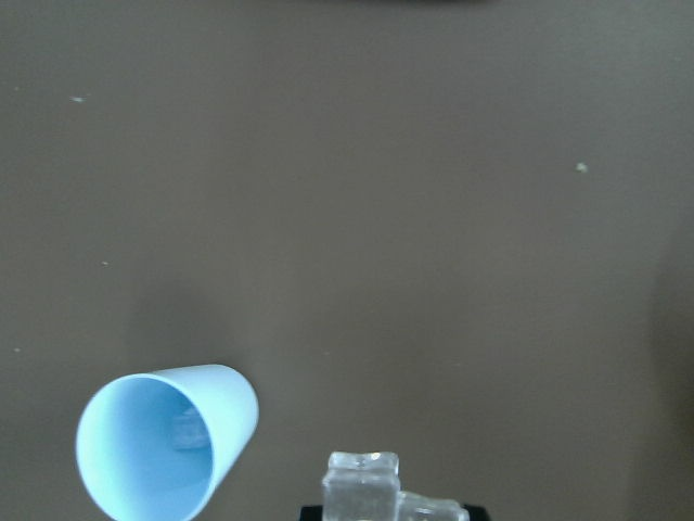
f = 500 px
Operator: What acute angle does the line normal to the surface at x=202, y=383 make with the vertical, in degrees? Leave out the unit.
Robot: 82
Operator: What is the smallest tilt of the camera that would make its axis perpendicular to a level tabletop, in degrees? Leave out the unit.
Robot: 11
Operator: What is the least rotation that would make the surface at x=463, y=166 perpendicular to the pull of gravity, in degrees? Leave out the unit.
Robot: 0
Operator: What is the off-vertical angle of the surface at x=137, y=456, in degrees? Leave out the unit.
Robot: 6
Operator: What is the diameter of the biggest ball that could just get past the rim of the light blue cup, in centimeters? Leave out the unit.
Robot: 7.0
